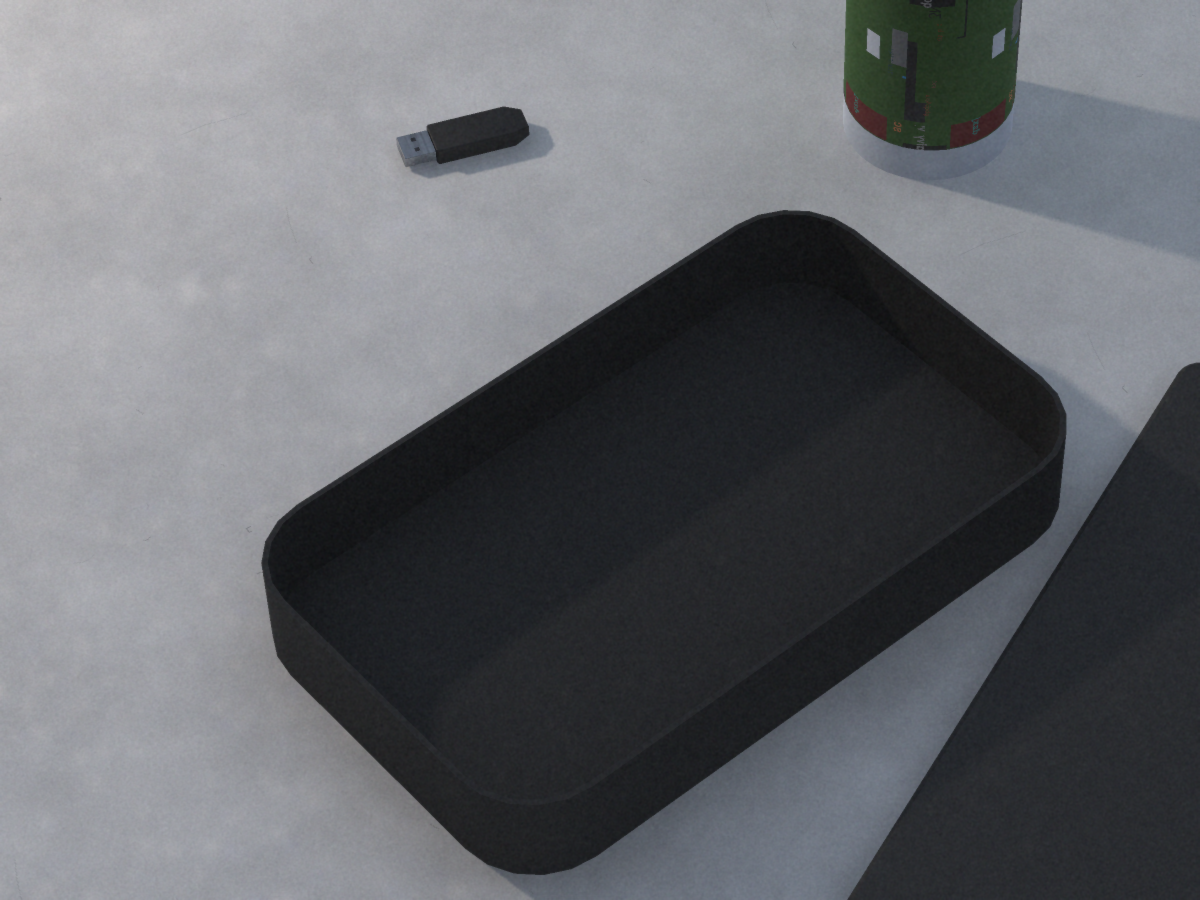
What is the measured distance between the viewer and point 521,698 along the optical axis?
117.0 cm

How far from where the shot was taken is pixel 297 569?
1.198 meters

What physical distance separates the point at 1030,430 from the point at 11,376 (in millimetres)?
353

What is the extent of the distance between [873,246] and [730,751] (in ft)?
0.651

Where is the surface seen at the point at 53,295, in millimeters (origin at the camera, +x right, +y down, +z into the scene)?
(-194, -55, 1297)

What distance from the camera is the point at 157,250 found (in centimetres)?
131.0

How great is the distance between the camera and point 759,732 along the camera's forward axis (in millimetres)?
1157

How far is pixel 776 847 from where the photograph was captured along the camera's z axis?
113.3 centimetres

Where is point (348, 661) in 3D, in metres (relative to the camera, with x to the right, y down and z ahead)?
(-0.081, 0.068, 1.182)

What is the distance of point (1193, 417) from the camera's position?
1228mm

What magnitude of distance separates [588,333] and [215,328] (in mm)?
141

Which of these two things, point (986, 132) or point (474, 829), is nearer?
point (474, 829)

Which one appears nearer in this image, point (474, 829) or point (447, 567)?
point (474, 829)

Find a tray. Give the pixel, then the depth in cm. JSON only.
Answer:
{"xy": [661, 536], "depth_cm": 121.2}

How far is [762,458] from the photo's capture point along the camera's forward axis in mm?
1233

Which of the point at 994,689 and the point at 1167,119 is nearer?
the point at 994,689

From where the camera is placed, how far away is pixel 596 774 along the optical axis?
1.150m

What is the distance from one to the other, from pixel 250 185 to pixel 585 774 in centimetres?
29.5
